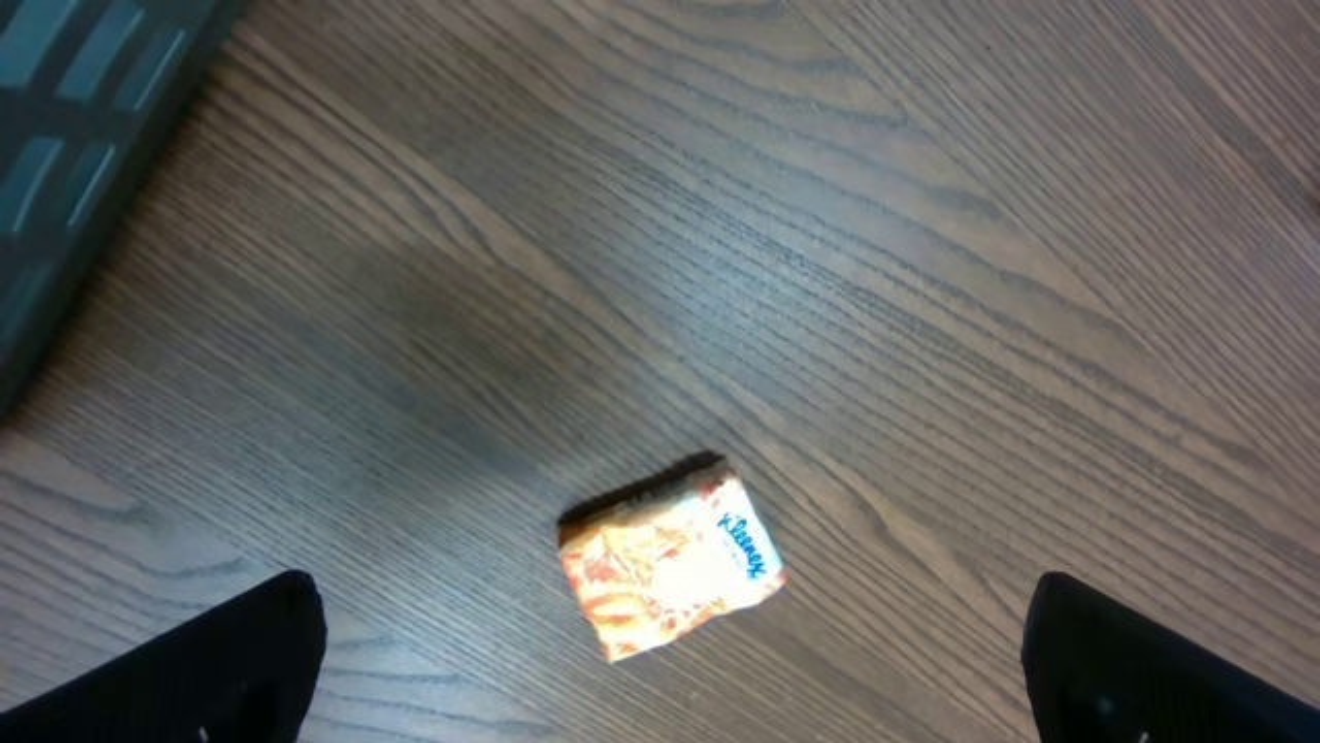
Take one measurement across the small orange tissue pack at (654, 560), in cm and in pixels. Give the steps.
Actual size ≈ 7.3 cm
Edges: (576, 595), (757, 516)
Size in pixels = √((757 - 576)² + (595 - 516)²) = 197 px
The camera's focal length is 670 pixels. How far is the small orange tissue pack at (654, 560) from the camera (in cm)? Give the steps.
Depth = focal length × actual size / size in pixels = 670 × 7.3 / 197 = 24.8 cm
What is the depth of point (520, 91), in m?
0.23
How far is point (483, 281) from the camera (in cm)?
24.3
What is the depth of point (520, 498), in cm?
26.1
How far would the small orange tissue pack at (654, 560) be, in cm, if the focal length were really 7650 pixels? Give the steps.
Depth = focal length × actual size / size in pixels = 7650 × 7.3 / 197 = 283.5 cm
